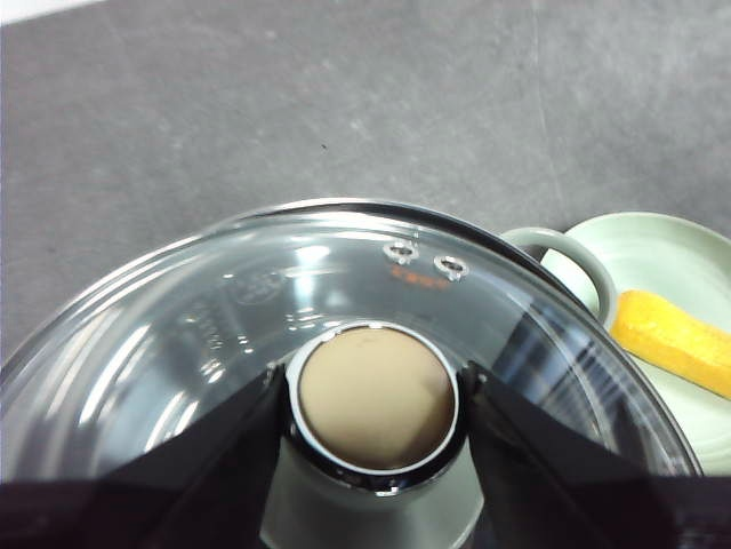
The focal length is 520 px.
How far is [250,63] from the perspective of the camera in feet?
1.69

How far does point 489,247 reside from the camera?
233mm

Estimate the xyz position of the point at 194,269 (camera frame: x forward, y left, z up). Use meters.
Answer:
(0.213, 0.073, 0.002)

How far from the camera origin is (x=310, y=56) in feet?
1.73

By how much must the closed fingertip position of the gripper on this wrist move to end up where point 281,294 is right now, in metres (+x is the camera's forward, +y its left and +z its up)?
(0.094, 0.040, 0.018)

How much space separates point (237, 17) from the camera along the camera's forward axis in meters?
0.55

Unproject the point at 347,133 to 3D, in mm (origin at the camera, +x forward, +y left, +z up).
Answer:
(474, 24, 130)

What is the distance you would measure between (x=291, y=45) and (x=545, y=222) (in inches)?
12.33

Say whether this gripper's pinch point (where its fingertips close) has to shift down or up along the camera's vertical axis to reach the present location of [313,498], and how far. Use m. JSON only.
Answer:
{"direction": "down", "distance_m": 0.022}

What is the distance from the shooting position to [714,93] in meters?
0.54

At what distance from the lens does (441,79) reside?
1.709 ft

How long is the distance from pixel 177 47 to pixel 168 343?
16.30 inches

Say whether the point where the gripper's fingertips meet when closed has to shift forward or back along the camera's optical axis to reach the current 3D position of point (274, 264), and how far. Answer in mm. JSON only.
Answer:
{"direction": "forward", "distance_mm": 91}

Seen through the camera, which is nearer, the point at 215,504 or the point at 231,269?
the point at 215,504

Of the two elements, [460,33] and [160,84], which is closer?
[160,84]

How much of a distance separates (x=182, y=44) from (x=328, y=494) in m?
0.53

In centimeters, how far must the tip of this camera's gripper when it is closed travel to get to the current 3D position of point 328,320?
9.6

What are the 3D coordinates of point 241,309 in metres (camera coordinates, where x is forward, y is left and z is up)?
(0.224, 0.057, -0.015)

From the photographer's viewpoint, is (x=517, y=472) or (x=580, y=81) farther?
(x=580, y=81)

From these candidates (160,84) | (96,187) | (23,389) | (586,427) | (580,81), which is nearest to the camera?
(23,389)

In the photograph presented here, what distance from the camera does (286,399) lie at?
110 mm

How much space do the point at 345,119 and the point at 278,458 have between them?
426 mm

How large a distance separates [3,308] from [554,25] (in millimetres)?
590

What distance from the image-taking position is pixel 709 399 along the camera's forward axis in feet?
1.19

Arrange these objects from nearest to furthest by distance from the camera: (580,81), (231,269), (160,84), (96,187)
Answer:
1. (231,269)
2. (96,187)
3. (160,84)
4. (580,81)

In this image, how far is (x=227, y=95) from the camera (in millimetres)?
488

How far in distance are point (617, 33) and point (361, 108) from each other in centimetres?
31.5
